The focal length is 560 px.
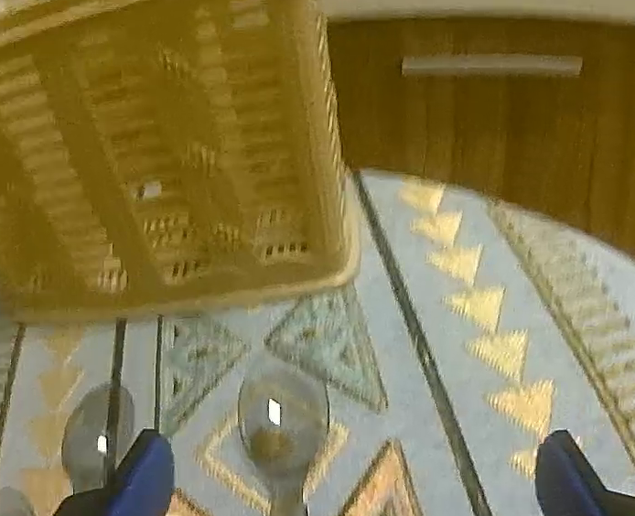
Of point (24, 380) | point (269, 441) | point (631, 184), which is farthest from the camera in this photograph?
point (631, 184)

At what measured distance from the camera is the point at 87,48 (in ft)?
0.571

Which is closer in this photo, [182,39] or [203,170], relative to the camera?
[182,39]

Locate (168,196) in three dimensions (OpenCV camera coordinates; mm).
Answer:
(-59, -25, 219)

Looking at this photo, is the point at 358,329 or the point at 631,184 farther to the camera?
the point at 631,184

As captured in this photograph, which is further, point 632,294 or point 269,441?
point 632,294

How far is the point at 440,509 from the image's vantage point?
171 millimetres

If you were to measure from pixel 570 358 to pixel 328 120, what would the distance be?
0.133 m

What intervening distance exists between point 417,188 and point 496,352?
0.385ft

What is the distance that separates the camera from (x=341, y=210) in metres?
0.239

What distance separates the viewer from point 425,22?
396 mm

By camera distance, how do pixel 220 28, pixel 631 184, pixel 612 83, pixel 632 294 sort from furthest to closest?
pixel 631 184
pixel 612 83
pixel 632 294
pixel 220 28

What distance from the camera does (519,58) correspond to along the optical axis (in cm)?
40.5

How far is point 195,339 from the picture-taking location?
0.247 meters

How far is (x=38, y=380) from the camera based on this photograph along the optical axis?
0.800ft

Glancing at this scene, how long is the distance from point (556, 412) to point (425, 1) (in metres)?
0.311

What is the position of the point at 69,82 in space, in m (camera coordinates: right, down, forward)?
(-0.089, -0.064, 0.183)

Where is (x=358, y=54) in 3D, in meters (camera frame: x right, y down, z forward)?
(0.030, -0.160, 0.422)

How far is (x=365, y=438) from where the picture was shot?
197 mm

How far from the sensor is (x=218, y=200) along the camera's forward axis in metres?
0.223

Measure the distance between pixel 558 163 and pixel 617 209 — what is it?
3.42 inches

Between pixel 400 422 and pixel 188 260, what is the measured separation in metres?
0.114

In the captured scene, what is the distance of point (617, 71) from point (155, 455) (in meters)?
0.448
